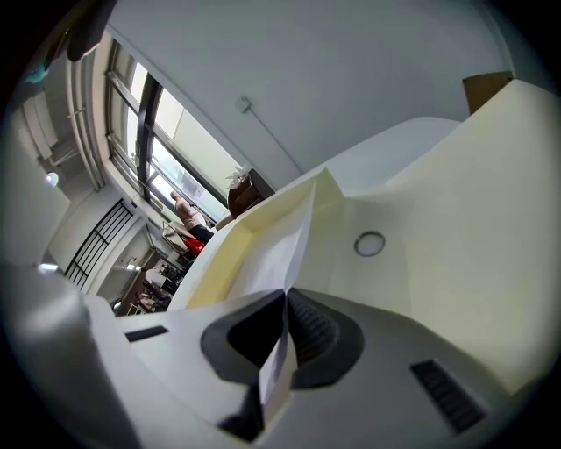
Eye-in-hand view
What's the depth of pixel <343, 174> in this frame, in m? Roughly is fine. About 0.25 meters.
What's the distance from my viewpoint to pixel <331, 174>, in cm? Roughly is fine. About 28 centimeters.
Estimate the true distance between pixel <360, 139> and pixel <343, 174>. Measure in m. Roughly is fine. About 0.68 meters.
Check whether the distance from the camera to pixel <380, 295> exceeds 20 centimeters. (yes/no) No.
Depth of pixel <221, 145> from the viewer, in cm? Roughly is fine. About 91 centimeters.
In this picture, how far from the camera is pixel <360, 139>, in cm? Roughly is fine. About 66 centimeters.
